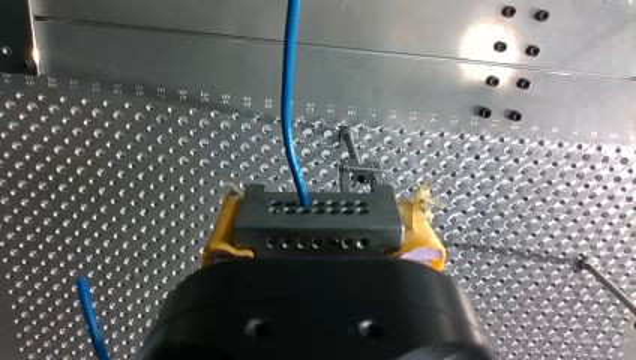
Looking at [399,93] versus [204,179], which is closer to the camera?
[399,93]

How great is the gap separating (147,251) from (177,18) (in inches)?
9.55

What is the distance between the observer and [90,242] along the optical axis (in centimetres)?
48.4

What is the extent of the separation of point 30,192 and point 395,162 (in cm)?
37.2

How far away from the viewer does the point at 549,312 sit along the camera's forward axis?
1.718 ft

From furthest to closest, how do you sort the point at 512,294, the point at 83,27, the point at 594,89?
the point at 512,294, the point at 594,89, the point at 83,27

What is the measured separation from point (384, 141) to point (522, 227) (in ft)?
0.592

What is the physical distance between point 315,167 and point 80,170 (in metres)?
0.235

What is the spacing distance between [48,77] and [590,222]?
22.13 inches

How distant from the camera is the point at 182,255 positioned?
489 mm

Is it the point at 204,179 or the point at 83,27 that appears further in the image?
the point at 204,179

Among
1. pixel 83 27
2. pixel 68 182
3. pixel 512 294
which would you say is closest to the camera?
pixel 83 27

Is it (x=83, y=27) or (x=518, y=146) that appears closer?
(x=83, y=27)

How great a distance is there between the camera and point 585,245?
491 millimetres

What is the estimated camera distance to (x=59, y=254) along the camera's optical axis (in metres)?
0.486

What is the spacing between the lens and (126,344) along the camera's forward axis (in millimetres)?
533

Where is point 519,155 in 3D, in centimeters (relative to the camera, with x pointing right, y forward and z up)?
(20.4, 45.2, 3.0)

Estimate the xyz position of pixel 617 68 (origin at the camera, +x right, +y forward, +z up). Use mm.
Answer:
(281, 420, 110)

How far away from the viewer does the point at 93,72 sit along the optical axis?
0.415 m

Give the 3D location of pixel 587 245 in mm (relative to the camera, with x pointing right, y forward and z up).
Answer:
(295, 491, -65)

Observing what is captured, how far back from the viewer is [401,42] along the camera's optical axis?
1.343ft

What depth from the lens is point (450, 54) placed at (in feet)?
1.358

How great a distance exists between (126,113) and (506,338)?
49.0 centimetres
